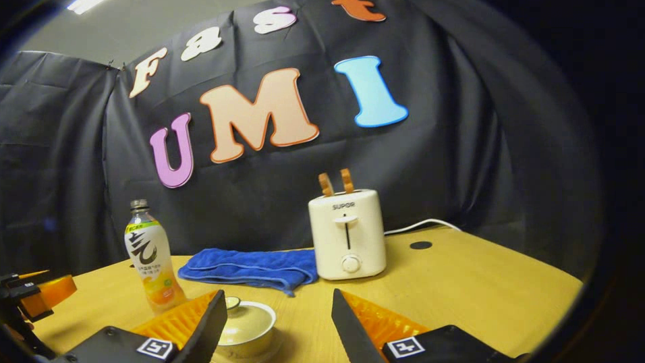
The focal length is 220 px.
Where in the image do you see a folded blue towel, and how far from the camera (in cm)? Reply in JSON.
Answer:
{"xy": [247, 267], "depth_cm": 41.7}

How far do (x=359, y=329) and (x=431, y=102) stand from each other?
0.725m

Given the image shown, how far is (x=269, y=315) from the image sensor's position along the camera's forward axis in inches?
7.26

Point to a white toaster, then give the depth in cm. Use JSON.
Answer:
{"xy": [347, 235], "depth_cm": 36.4}

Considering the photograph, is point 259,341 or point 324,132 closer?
point 259,341

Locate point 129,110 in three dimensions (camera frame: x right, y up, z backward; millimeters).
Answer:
(-1048, 505, -796)

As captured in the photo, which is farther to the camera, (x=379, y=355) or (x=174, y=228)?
(x=174, y=228)

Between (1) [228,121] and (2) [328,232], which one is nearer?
(2) [328,232]

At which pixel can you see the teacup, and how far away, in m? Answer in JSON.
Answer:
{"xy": [246, 330], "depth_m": 0.148}

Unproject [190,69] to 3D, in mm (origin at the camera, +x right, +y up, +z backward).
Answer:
(-573, 625, -747)

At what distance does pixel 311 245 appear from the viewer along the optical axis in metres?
0.710

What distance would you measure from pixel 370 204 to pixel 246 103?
0.603 metres

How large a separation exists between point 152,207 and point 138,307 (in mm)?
709

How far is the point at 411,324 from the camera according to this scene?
84 mm

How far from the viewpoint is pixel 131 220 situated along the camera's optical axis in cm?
22.6

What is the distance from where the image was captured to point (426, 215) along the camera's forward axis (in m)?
0.626

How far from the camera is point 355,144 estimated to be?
2.259 feet

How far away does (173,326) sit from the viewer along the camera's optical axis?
6.5cm

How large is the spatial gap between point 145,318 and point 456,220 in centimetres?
85.1

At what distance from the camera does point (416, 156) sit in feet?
2.038
